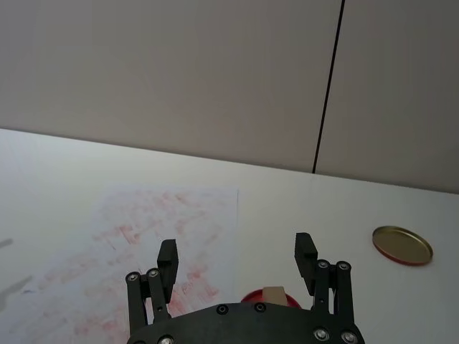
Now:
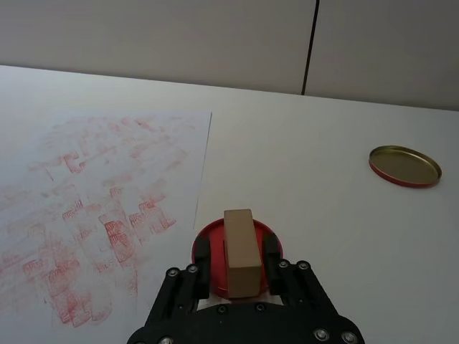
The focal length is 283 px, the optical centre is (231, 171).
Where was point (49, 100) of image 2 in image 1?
[101, 173]
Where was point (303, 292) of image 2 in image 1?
on the gripper
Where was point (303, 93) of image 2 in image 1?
[313, 171]
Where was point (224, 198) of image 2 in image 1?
[255, 271]
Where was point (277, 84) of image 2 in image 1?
[291, 162]
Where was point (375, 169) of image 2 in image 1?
[377, 247]
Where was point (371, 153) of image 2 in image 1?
[373, 232]
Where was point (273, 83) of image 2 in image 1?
[288, 162]
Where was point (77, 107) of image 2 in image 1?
[125, 180]
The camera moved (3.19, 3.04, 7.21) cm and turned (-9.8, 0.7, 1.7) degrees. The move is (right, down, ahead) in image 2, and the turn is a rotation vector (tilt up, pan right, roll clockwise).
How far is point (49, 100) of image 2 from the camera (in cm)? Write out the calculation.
Same point in image 1: (101, 173)
Lens distortion: small
Without the rotation = (101, 173) rotated by (9.8, -0.7, -1.7) degrees = (95, 128)
Shift in x = 95 - 49 = 46 px
Pixels from centre = 95 - 231 = -136 px
Depth = (focal length * move right - pixels from centre * move ahead) / shift = (283 * 3.19 - (-136) * 7.21) / 46 = (902.77 - (-980.56)) / 46 = 1883.33 / 46 = 40.9 cm
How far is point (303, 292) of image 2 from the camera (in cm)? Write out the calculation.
Same point in image 1: it moves with the camera, so can't triangulate
Depth by eye ≈ 12.7 cm
